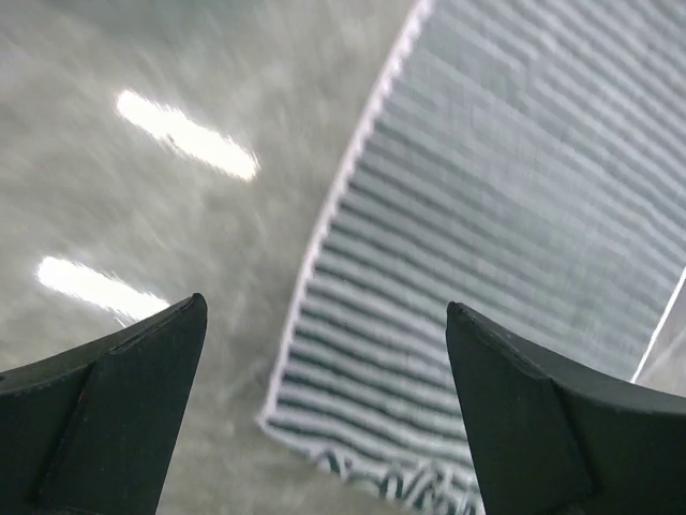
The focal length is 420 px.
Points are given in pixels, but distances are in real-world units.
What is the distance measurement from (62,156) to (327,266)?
18.4cm

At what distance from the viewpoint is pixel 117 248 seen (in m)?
0.27

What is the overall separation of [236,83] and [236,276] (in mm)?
130

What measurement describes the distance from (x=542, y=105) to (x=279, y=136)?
0.725 ft

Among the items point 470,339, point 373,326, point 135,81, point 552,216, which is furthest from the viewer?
point 552,216

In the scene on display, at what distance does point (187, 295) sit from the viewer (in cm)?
28.5

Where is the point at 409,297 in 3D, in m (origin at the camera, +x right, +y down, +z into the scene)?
(0.054, 0.029, 0.330)

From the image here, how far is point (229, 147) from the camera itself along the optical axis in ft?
0.93

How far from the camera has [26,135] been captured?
25.0 centimetres

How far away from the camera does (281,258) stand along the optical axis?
30.0 centimetres

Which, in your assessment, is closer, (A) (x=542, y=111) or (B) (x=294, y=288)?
(B) (x=294, y=288)

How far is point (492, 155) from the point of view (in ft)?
1.10

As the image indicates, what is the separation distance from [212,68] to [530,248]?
0.28 m

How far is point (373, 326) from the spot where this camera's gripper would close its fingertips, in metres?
0.18

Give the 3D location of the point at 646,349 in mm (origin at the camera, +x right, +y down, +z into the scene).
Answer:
(299, 87, 407)

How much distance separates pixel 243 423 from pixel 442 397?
0.16m

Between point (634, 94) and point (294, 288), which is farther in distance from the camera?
point (634, 94)

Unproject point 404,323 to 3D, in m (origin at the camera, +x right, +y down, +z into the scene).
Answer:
(0.050, 0.050, 0.332)

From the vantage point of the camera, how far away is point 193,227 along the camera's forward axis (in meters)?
0.28

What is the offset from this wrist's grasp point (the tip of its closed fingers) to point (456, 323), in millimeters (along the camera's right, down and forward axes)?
(44, 3, -10)

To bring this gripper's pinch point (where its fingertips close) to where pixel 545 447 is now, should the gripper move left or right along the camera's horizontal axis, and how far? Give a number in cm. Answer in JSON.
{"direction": "right", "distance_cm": 4.4}

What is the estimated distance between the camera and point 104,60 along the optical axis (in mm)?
257

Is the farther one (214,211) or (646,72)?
(646,72)

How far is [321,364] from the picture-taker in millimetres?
317

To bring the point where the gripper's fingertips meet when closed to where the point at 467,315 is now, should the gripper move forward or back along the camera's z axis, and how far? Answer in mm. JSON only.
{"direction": "back", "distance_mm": 21}

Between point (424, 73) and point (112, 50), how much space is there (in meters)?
0.21

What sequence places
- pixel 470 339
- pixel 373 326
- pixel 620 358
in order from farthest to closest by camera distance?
1. pixel 620 358
2. pixel 373 326
3. pixel 470 339
